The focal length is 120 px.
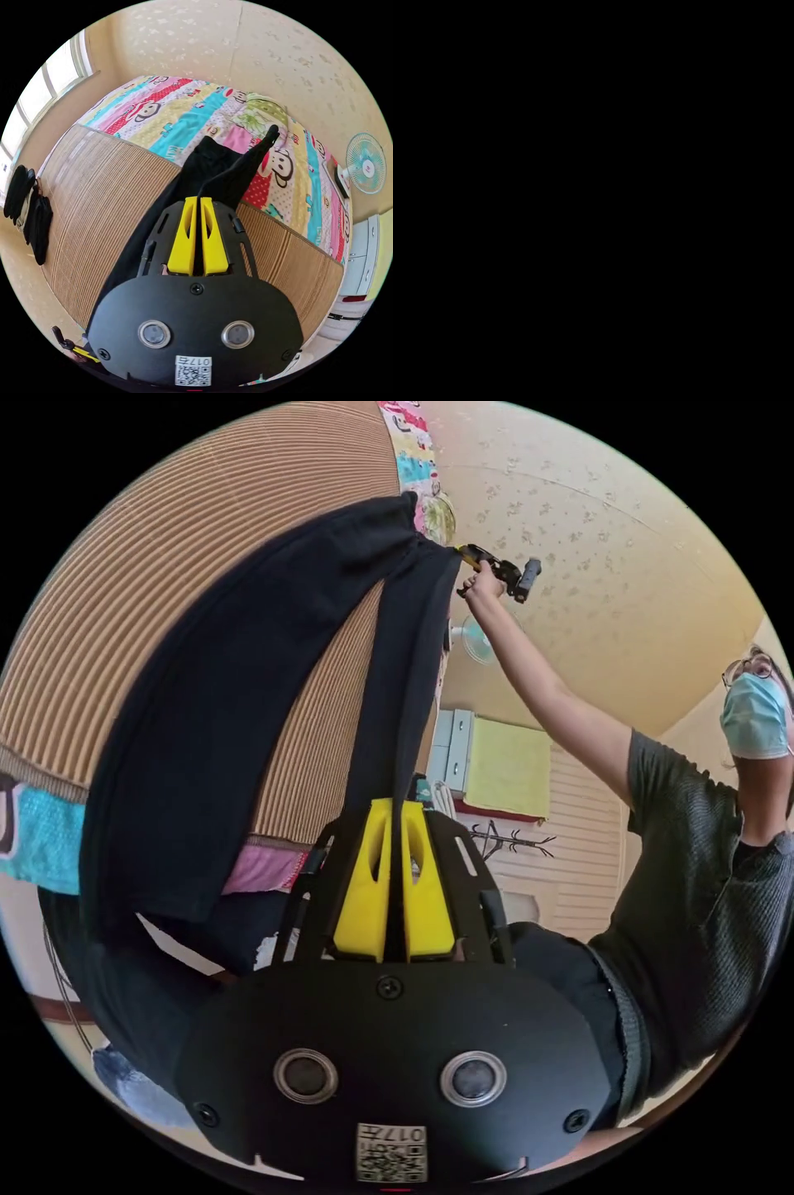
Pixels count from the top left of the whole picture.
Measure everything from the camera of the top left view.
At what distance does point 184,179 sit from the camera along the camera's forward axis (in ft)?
1.047

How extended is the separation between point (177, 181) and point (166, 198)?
5.7 centimetres

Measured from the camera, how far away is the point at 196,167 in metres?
0.329

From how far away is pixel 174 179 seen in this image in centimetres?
31.7

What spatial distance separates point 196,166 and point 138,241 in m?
0.262

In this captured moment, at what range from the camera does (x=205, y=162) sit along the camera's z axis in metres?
0.334

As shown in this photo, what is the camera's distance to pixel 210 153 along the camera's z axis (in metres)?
0.345

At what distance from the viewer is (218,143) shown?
37.3 cm

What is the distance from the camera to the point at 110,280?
0.728 feet

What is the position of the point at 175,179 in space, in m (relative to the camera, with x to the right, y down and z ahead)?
(-0.060, -0.062, 0.318)

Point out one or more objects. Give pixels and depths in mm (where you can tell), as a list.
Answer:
- pants (213, 168): 327 mm
- window (44, 90)
- bamboo mat (90, 204)
- cartoon quilt (180, 110)
- fan (365, 163)

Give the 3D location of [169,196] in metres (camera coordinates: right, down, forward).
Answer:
(-0.071, -0.011, 0.300)

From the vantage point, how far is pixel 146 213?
11.30 inches
